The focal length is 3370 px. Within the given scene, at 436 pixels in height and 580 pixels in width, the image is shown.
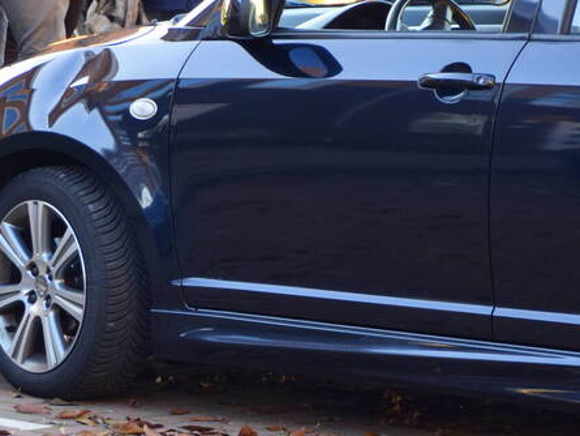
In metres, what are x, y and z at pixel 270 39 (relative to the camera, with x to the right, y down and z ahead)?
(-0.06, -0.54, 10.19)

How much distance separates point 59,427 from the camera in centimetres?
1019

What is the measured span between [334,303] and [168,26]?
124 cm

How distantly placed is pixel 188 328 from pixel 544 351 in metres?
1.44

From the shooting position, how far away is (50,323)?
10683 millimetres

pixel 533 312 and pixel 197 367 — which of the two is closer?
pixel 533 312

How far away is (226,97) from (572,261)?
4.63 ft

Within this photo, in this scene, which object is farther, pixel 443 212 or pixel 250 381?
pixel 250 381

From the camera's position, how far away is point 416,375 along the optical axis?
9.76m

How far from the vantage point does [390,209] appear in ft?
31.7

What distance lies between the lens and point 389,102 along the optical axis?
9656 millimetres

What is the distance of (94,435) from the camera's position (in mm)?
10051

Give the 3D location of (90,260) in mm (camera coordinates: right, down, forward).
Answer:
(-620, 132, 10478)

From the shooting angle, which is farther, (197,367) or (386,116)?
(197,367)

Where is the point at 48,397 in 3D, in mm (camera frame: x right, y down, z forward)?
(-770, 572, 10762)

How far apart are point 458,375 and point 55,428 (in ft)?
4.30

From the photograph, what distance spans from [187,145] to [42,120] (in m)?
0.67

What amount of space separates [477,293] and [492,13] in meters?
0.87

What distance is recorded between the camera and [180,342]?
10.5 m

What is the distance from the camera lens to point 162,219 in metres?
10.3

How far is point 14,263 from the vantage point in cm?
1081
